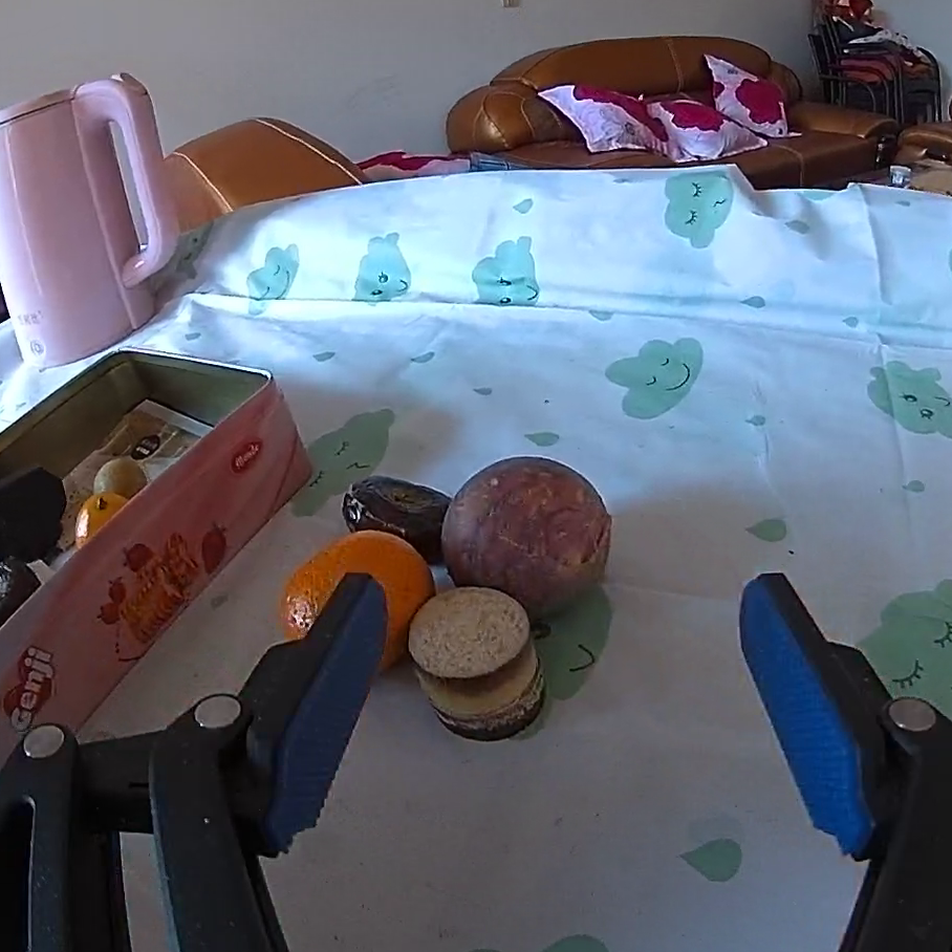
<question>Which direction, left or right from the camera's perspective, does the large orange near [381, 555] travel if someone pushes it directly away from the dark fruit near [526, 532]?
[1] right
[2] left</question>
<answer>2</answer>
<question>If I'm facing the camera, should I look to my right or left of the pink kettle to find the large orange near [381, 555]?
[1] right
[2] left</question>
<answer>2</answer>
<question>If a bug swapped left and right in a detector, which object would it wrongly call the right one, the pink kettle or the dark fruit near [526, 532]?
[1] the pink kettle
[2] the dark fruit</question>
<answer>1</answer>
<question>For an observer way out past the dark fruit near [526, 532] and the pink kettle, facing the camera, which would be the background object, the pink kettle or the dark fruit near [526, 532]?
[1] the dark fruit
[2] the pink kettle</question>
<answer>1</answer>
